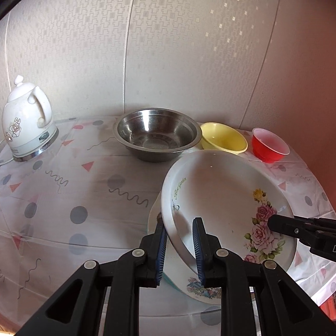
Say the depth of the steel bowl located at [157, 134]. Answer in centimetres.

37.4 cm

Would you say pixel [263, 177] lies more than 31 cm from where the camera is? Reply YES or NO.

NO

Would you say pixel [135, 49] sits under 70 cm away from the camera? Reply YES or NO.

YES

What is the depth value of the yellow bowl located at [223, 138]? Answer in centimetres.

37.6 cm

nearer the camera? pixel [217, 245] or pixel [107, 152]

pixel [217, 245]

pixel [204, 274] further than 10 cm from cam
Reply YES or NO.

NO

Depth to pixel [106, 77], please. Answer in centimetres.

34.7 cm

Depth to pixel [303, 240], please. Answer in centimetres.

9.4 cm

